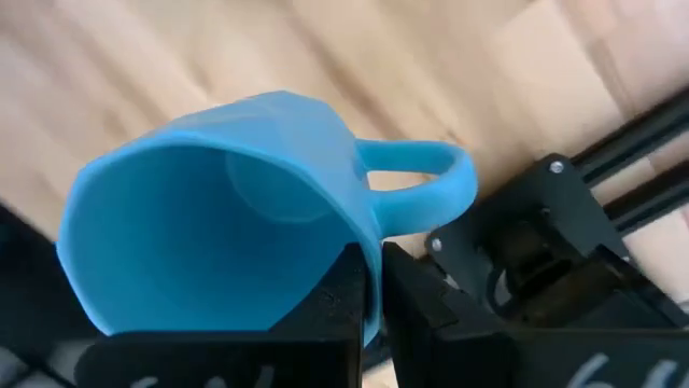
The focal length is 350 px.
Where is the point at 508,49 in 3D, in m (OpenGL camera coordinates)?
(0.122, 0.106, -0.253)

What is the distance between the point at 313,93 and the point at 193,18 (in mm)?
105

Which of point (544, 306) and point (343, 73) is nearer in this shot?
point (544, 306)

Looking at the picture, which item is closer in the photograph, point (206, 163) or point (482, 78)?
point (206, 163)

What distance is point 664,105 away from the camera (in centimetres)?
25.7

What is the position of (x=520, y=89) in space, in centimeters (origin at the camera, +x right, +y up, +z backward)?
(13.6, 8.0, -26.3)

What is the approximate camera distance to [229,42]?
266 mm

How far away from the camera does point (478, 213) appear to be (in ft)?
0.923

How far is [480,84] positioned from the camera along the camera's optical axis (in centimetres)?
26.4

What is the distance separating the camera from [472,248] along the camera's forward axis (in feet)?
0.961

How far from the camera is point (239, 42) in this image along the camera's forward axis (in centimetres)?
26.6

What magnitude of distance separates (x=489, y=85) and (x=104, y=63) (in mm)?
305

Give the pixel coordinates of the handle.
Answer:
(426, 188)

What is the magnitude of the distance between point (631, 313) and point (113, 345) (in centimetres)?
18.9

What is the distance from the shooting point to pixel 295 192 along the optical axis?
17.8 centimetres

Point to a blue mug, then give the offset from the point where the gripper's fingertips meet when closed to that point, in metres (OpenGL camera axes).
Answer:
(227, 237), offset (-0.063, -0.001, -0.052)

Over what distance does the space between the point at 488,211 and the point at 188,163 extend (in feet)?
0.746

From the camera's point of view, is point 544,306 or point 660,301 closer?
point 660,301

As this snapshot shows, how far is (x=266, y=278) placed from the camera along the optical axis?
6.08 inches
